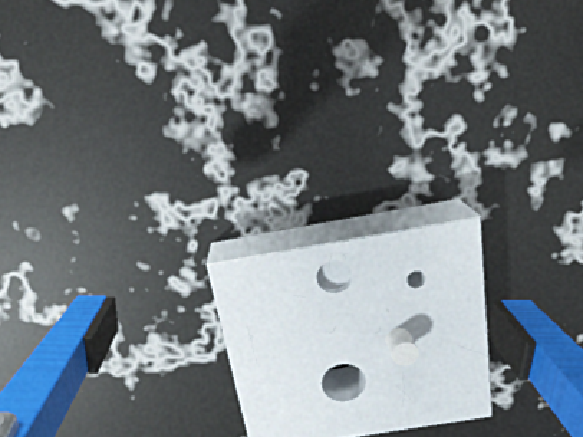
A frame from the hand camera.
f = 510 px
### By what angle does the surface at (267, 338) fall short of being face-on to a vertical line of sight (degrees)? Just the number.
0

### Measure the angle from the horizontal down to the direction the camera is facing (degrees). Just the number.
70

